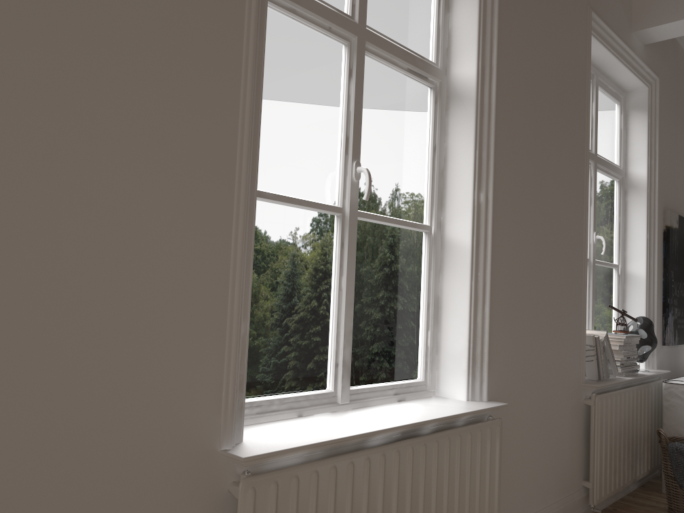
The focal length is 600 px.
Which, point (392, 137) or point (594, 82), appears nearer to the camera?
point (392, 137)

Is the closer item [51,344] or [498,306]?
[51,344]

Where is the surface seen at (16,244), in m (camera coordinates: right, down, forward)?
(-0.59, -0.02, 1.09)

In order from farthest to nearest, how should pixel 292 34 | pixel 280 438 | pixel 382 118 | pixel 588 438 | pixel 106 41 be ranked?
pixel 588 438, pixel 382 118, pixel 292 34, pixel 280 438, pixel 106 41

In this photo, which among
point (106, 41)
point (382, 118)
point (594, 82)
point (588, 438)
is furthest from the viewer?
point (594, 82)

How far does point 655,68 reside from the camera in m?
3.99

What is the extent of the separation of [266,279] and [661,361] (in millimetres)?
3279

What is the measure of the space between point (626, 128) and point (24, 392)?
13.2 feet

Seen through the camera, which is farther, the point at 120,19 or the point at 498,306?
the point at 498,306

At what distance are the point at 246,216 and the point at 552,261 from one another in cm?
177

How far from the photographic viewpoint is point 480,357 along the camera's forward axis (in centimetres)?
230

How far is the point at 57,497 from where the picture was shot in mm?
1138

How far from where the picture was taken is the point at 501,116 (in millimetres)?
2430

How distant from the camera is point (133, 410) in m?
1.25

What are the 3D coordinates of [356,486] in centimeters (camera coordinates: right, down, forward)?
(4, 63, 164)

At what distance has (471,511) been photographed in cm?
208

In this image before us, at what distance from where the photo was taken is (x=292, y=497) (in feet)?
4.81

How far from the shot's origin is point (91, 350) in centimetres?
119

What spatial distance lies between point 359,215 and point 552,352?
127 centimetres

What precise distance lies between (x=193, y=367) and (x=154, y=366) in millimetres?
97

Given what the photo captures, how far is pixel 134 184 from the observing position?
126 cm

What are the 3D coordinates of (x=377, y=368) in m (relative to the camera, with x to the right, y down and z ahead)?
(0.13, 0.40, 2.16)

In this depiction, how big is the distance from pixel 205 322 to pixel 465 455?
1.12 metres
